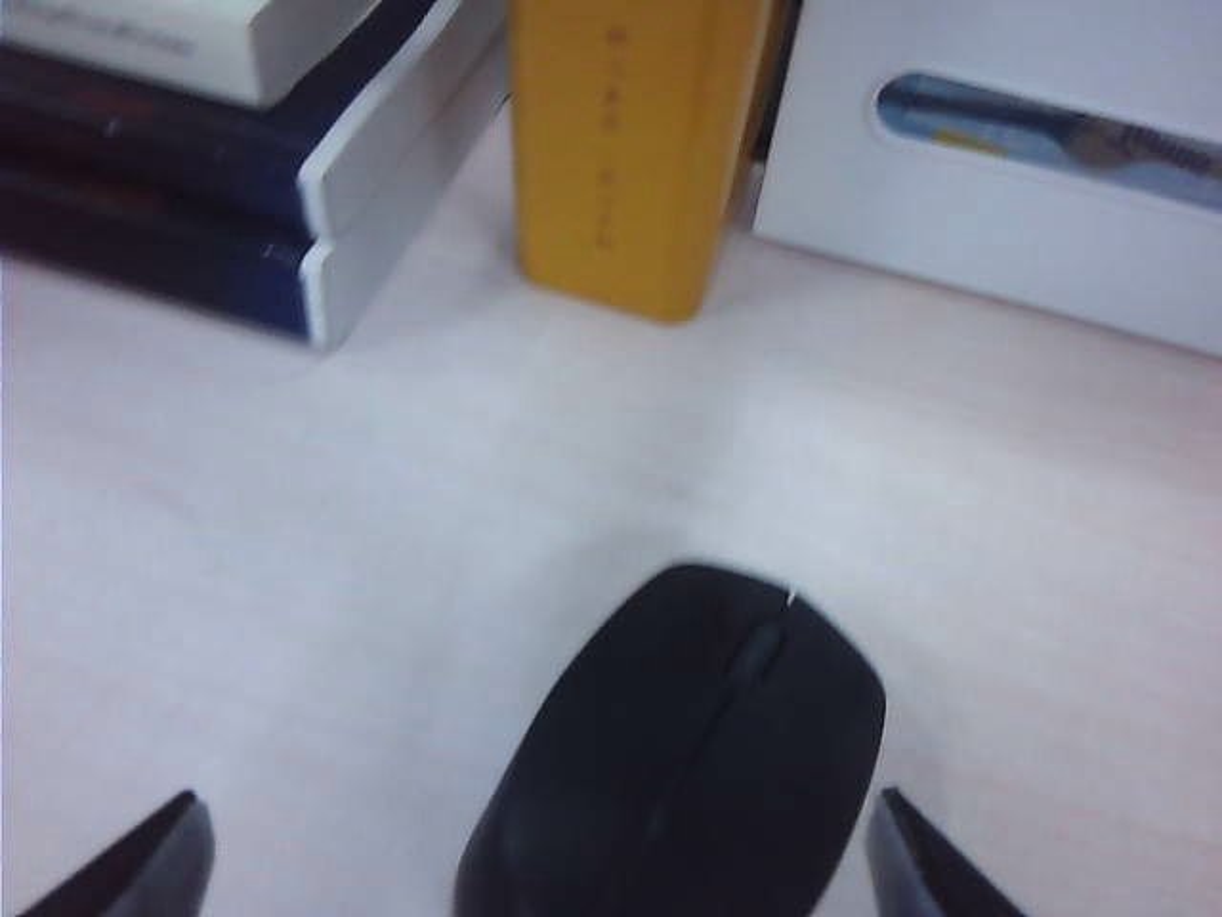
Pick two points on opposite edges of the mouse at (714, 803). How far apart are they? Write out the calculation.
Actual size ≈ 6.1 cm
Edge pixels: (538, 709), (836, 869)
Size in the image = √((836 - 538)² + (869 - 709)²) = 338 px
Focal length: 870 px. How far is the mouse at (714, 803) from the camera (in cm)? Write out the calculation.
Depth = focal length · actual size / size in the image = 870 · 6.1 / 338 = 15.7 cm
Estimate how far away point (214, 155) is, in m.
0.217
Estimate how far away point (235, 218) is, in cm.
22.8
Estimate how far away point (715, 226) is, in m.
0.237
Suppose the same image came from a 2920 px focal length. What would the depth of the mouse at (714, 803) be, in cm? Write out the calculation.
Depth = focal length · actual size / size in the image = 2920 · 6.1 / 338 = 52.7 cm
